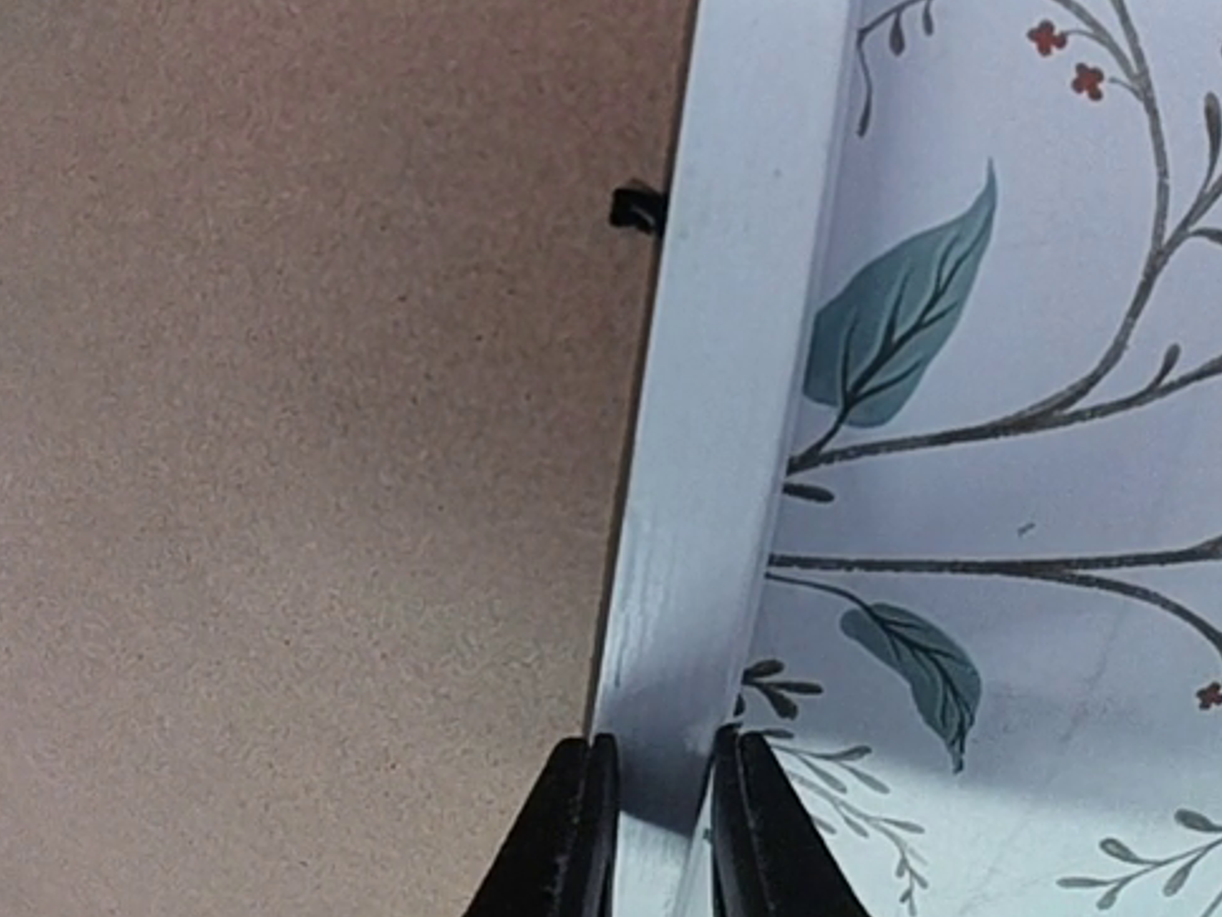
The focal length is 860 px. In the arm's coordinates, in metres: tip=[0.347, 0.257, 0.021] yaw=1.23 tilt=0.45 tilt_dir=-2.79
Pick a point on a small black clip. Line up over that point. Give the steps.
Small black clip: pixel (638, 207)
Going straight down, the gripper lands at: (673, 744)
Offset right in the picture ≈ -0.002 m
Offset up in the picture ≈ 0.065 m
Picture right, in the arm's axes = (cos(yaw), sin(yaw)) = (cos(1.23), sin(1.23)) = (0.334, 0.942)
Picture up, in the arm's axes = (-sin(yaw), cos(yaw)) = (-0.942, 0.334)
Move = offset right * picture right + offset up * picture up = -0.002 * (0.334, 0.942) + 0.065 * (-0.942, 0.334) = (-0.062, 0.020) m
Target = tip + move = (0.347, 0.257) + (-0.062, 0.020) = (0.285, 0.277) m
Distance to move = sqrt((-0.062)^2 + 0.020^2) = 0.065 m
Lined up to begin with (within 0.02 m)? 0.065 >= 0.02, so no
